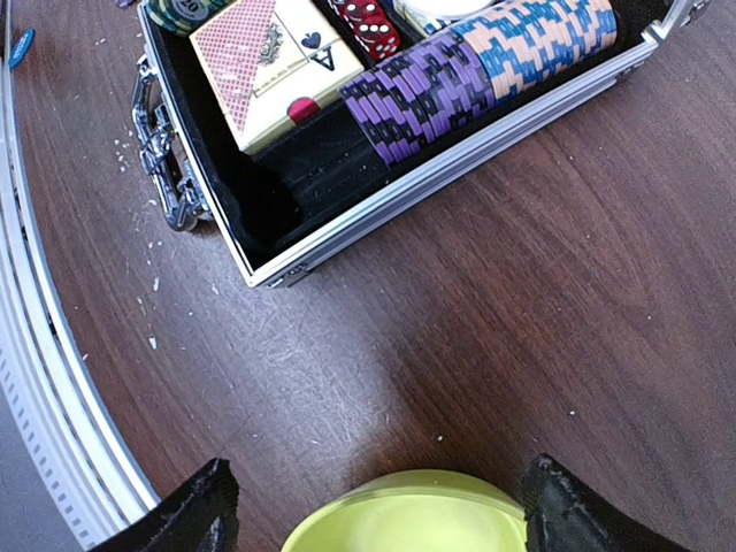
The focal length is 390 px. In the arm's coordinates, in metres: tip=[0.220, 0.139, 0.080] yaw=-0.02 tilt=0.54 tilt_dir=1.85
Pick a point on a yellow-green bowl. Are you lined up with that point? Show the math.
Yellow-green bowl: pixel (422, 511)
Where the gripper would land: (408, 413)
Offset right in the image ~ 0.007 m
Offset up in the image ~ -0.049 m
Image right, in the arm's axes = (cos(yaw), sin(yaw)) = (cos(-0.02), sin(-0.02)) = (1.000, -0.020)
Image up, in the arm's axes = (-sin(yaw), cos(yaw)) = (0.020, 1.000)
Move = offset right * image right + offset up * image up = 0.007 * (1.000, -0.020) + (-0.049) * (0.020, 1.000) = (0.006, -0.049) m
Goal = tip + move = (0.220, 0.139) + (0.006, -0.049) = (0.226, 0.090) m
Length of the move = sqrt(0.006**2 + (-0.049)**2) = 0.049 m
Lined up (within 0.02 m)? 0.049 >= 0.02, so no
